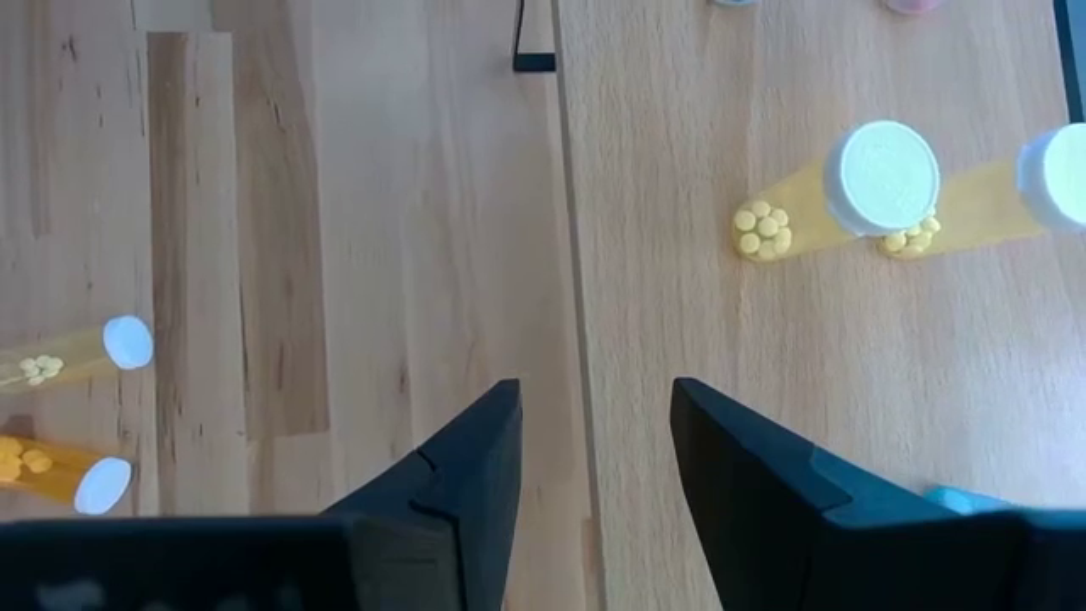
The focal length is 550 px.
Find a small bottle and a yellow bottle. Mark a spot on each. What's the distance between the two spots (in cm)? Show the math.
Small bottle: at (861, 194), depth ≈ 12.7 cm
Yellow bottle: at (1015, 197), depth ≈ 14.0 cm
Gap in the image plane ≈ 4.8 cm
Depth gap = 14.0 − 12.7 = 1.3 cm
Straight-line distance = √(gap in the image plane² + depth gap²) = √(4.8² + 1.3²) = 5.0 cm
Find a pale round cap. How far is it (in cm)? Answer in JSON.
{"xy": [104, 484], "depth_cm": 26.5}
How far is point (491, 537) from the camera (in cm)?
7.5
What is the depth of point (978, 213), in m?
0.156
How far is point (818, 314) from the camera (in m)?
0.187
